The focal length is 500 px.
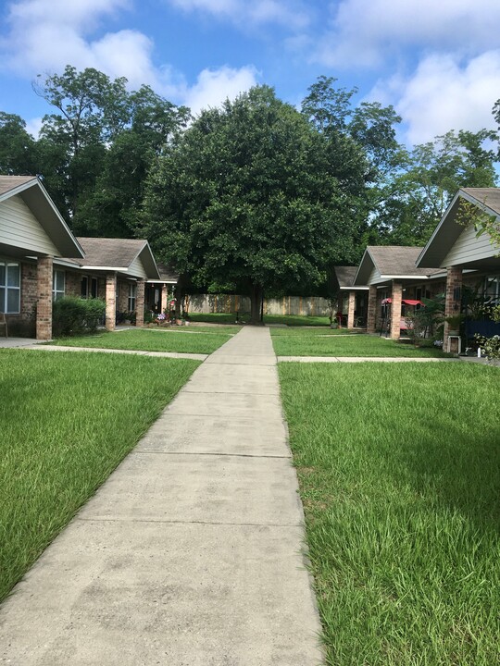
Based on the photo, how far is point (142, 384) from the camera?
7.79 meters

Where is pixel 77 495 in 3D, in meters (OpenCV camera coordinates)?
(-1.24, 1.16, 3.60)

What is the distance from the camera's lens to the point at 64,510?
132 inches

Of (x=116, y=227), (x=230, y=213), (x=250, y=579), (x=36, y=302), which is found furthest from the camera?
(x=116, y=227)

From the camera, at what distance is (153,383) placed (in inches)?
313

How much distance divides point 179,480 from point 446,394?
16.6 feet

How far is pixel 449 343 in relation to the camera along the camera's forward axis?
14883mm

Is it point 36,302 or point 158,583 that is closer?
point 158,583

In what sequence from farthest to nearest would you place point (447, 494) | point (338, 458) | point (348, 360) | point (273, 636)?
point (348, 360)
point (338, 458)
point (447, 494)
point (273, 636)

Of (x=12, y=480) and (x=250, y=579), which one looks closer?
(x=250, y=579)

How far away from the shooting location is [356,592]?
2.46 m

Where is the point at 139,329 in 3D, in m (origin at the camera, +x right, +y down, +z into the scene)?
(-5.00, -0.15, 22.77)

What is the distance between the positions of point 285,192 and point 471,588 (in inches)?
1120

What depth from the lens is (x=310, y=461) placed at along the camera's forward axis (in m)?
4.53

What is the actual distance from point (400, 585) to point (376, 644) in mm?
476

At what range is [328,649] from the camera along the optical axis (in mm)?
2107

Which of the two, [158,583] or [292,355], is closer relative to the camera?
[158,583]

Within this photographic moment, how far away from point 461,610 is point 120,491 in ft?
8.07

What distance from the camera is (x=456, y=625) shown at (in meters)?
2.21

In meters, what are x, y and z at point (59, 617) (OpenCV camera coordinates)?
(-0.86, 1.29, 2.29)

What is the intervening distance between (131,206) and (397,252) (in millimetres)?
24029

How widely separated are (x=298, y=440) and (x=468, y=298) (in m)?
11.8

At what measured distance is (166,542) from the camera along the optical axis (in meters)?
3.02
